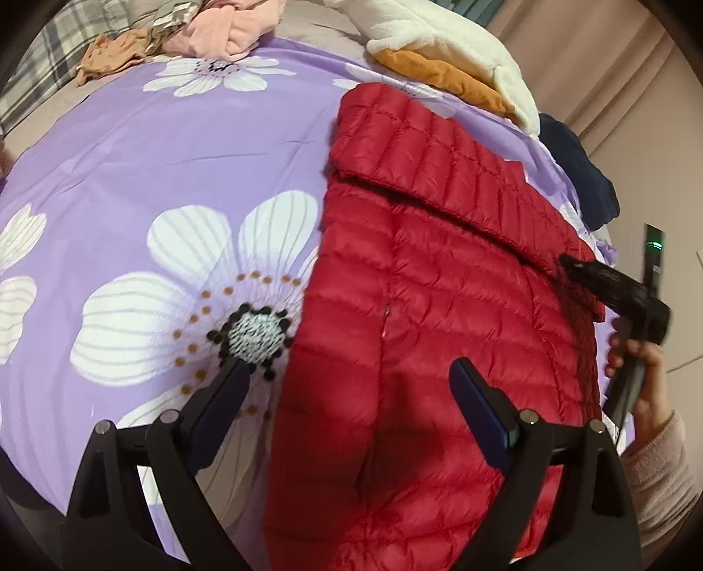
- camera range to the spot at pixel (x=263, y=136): 244 mm
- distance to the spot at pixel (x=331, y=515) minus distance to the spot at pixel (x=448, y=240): -125 mm
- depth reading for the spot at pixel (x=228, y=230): 181 mm
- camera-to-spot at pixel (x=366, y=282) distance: 183 mm
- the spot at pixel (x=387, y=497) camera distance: 114 mm
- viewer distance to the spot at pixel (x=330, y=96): 339 mm
